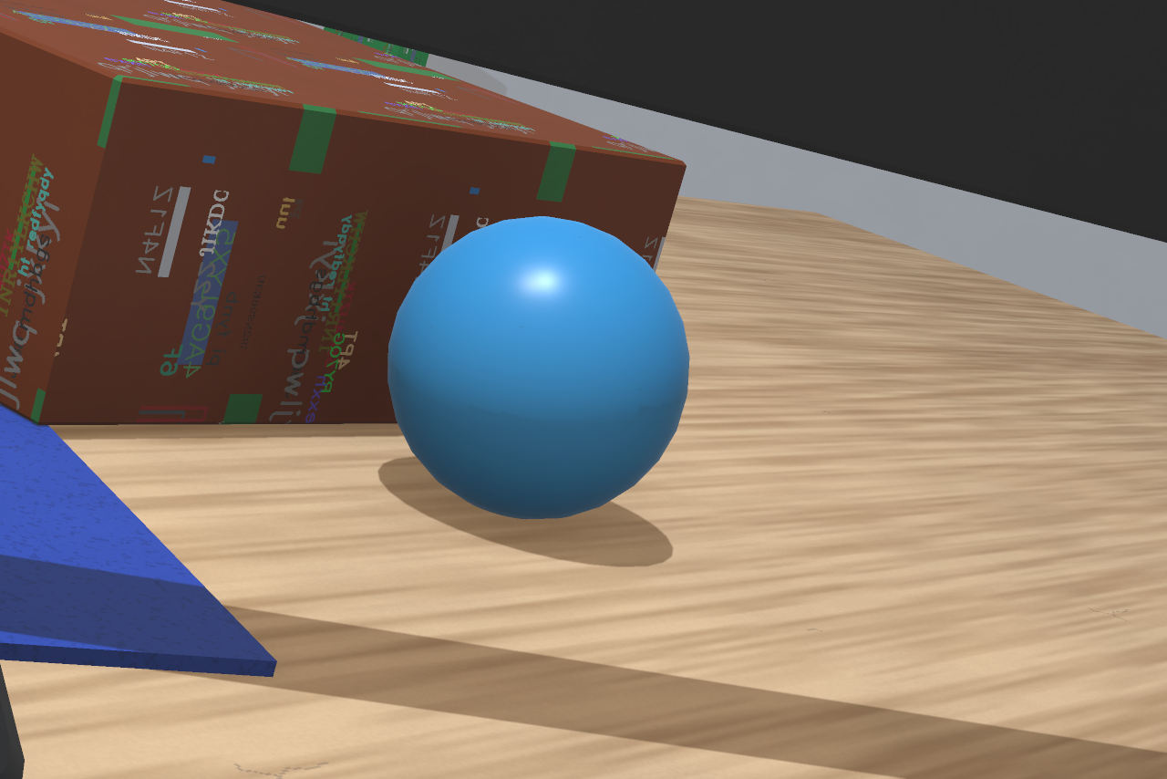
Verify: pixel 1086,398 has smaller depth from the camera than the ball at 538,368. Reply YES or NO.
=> NO
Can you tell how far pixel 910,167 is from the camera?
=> The depth is 33.3cm.
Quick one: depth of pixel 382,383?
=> Close to 47.6cm.
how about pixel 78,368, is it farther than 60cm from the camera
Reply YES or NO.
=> NO
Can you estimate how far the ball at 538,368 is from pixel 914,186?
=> Around 303.0cm, point to point.
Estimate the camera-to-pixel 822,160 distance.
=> Roughly 340.0cm.
